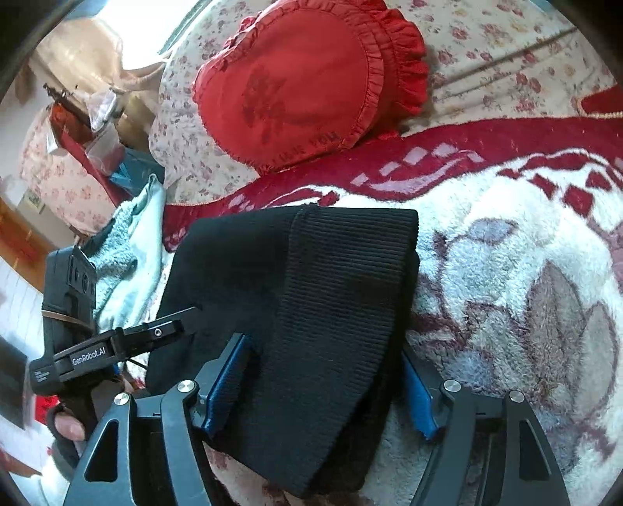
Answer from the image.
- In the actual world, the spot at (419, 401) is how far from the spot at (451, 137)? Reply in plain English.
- Straight-line distance, the spot at (419, 401) to the spot at (451, 137): 22.1 cm.
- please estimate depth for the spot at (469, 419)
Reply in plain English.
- From the lens, the spot at (469, 419) is about 5.0 cm away.
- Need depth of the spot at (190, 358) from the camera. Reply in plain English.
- The spot at (190, 358) has a depth from the camera of 14.0 cm.
